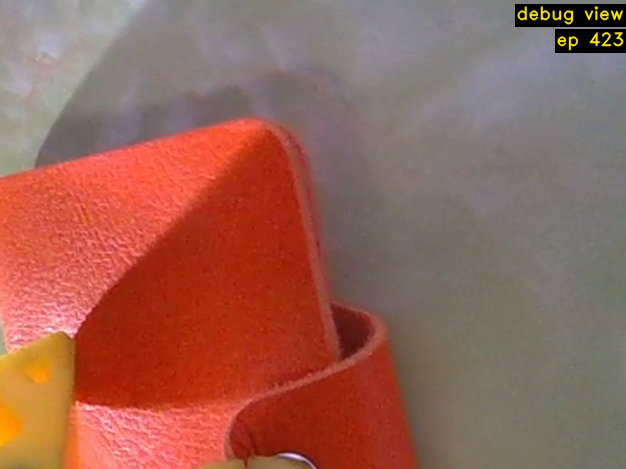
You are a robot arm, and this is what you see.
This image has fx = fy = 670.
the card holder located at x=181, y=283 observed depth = 0.106m
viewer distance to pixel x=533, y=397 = 0.096m
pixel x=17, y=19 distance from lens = 0.129m
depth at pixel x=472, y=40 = 0.093m
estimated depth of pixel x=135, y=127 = 0.120m
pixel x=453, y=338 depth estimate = 0.100m
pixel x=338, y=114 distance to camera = 0.103m
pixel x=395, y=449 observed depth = 0.098m
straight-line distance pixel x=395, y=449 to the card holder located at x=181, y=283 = 0.041m
